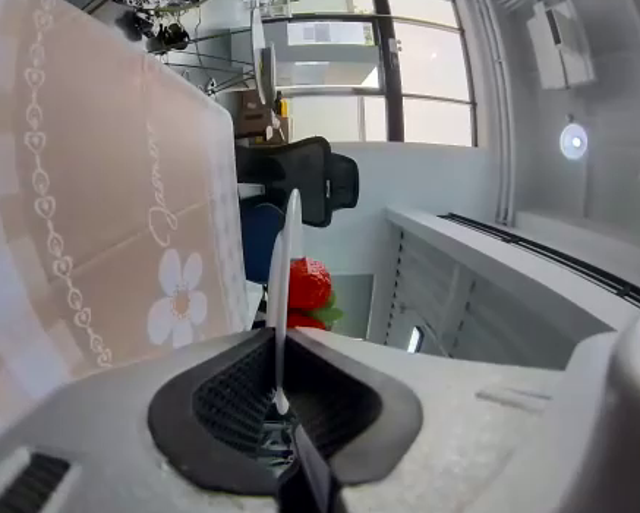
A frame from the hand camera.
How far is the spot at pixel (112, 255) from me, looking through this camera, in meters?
0.159
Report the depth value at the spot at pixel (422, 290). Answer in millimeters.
3283
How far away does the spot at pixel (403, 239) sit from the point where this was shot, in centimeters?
391.1
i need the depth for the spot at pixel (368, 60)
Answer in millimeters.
2130
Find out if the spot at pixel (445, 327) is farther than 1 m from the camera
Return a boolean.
true
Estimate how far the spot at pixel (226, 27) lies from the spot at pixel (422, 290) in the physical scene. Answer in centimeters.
453.3
